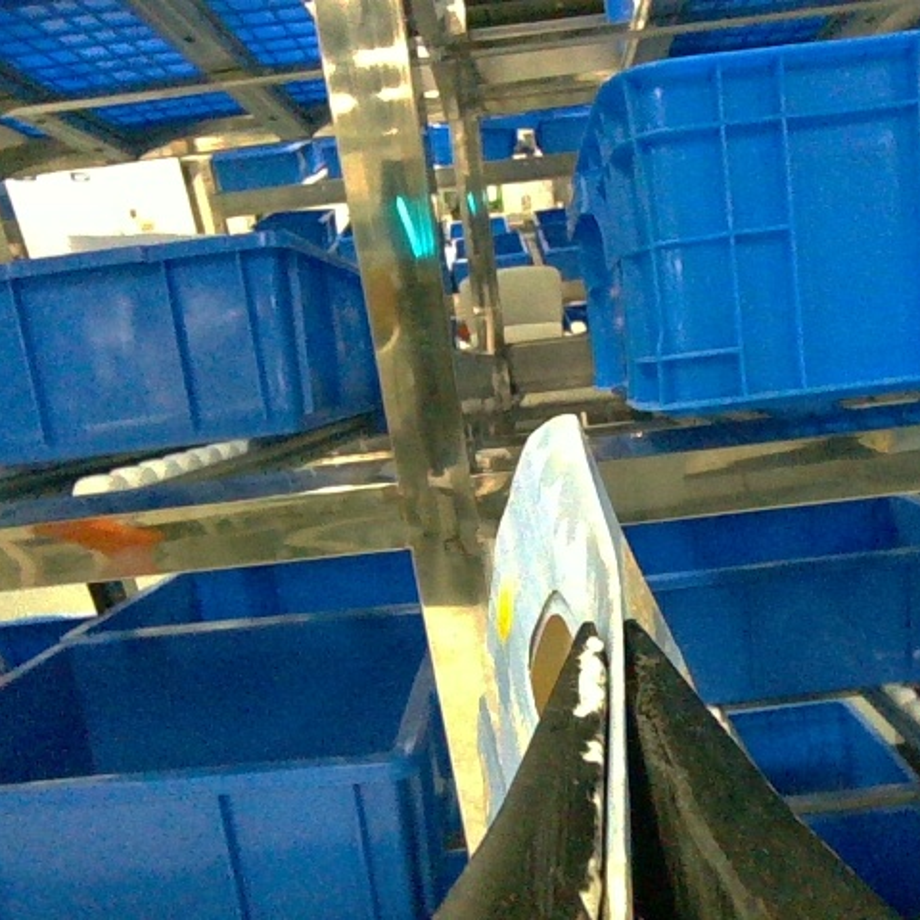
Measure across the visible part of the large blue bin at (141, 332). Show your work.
Physical size ≈ 17.7 cm
Opposite edges: (131, 247), (155, 448)
Apparent size = √((155 - 131)² + (448 - 247)²) = 202 px
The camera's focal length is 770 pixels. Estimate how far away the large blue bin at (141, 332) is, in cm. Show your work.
Distance = focal length × physical size / apparent size = 770 × 17.7 / 202 = 67.5 cm
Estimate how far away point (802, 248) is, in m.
0.372
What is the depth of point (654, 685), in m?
0.082
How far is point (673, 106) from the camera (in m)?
0.358
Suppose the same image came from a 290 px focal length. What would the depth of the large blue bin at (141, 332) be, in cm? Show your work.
Distance = focal length × physical size / apparent size = 290 × 17.7 / 202 = 25.4 cm
